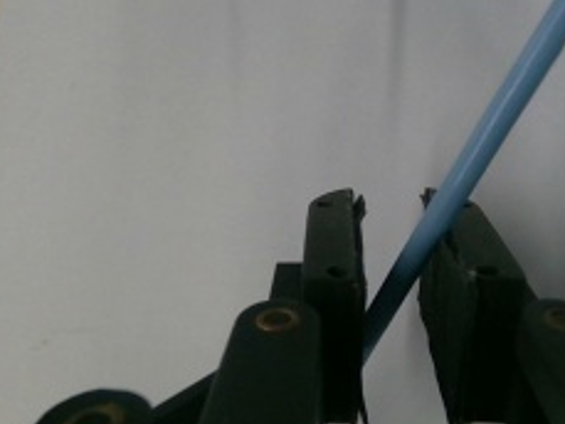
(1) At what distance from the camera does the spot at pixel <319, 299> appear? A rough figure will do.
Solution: 7 centimetres
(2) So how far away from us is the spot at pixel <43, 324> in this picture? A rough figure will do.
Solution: 25 centimetres
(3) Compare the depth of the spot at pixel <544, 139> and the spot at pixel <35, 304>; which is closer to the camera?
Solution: the spot at pixel <544, 139>
